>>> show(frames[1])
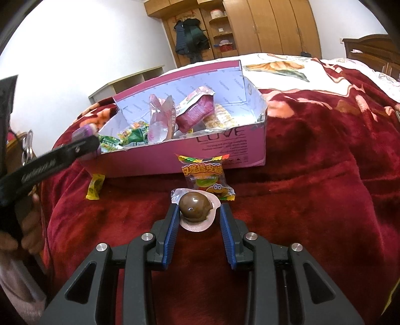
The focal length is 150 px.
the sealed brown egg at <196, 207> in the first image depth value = 4.4 inches
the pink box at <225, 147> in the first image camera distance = 5.5 inches
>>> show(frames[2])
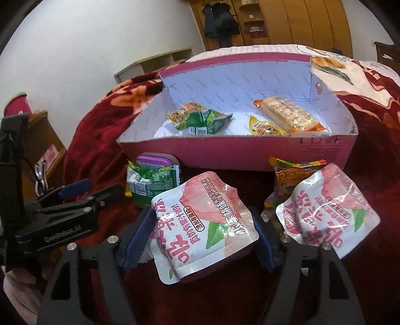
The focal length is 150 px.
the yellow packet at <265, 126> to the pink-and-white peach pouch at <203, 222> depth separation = 2.5 inches
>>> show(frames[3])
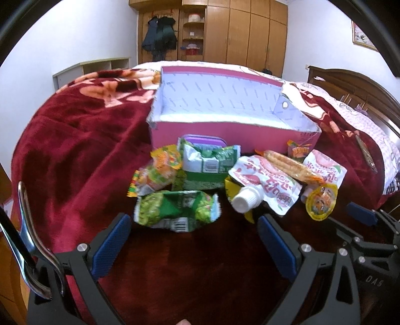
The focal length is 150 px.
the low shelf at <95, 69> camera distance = 43.6 inches
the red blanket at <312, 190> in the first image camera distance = 4.2 inches
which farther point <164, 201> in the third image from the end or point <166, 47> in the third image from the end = point <166, 47> in the third image from the end
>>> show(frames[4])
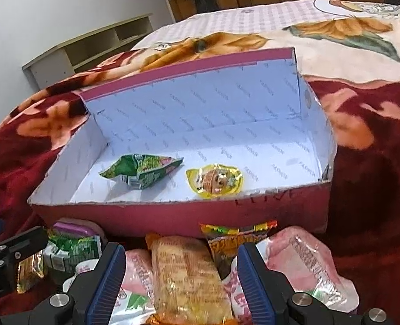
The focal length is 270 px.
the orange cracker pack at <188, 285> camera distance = 5.8 inches
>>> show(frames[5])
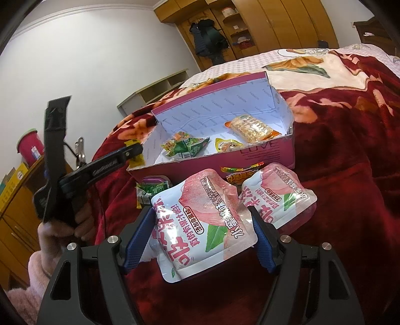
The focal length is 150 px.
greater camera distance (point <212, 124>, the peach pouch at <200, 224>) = point <212, 124>
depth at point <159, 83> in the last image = 63.8 inches
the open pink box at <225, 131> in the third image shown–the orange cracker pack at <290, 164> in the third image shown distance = 3.5 inches
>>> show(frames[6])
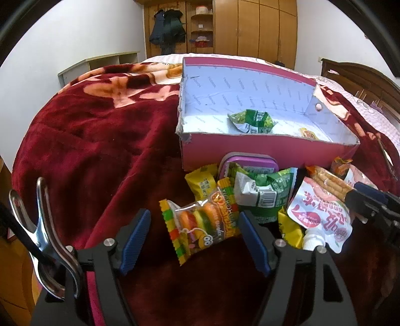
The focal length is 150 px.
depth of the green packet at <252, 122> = 7.3 inches
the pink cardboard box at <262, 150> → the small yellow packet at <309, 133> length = 4.9 inches
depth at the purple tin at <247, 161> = 4.8 inches
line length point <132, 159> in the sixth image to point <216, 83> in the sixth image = 7.4 inches
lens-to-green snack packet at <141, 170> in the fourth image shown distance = 9.9 inches
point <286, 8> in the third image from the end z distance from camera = 33.0 inches
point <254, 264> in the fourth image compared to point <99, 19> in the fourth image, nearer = point <254, 264> in the fourth image
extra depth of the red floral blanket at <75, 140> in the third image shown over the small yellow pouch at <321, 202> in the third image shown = 2.1 inches
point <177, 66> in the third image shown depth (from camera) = 9.6 inches
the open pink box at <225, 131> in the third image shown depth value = 7.0 inches
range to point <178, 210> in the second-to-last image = 4.2 inches
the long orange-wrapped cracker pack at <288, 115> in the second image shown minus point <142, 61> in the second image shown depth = -37.5 inches
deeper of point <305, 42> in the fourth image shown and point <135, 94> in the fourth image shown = point <305, 42> in the fourth image shown
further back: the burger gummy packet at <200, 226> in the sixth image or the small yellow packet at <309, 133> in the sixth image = the small yellow packet
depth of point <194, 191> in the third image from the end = 8.8 inches
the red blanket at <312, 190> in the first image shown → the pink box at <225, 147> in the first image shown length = 3.6 inches
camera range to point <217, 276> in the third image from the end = 6.3 inches
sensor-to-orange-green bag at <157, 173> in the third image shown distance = 5.6 inches
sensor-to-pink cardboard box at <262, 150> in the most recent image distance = 5.1 inches
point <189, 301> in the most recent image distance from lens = 2.9 inches
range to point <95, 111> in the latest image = 8.5 inches
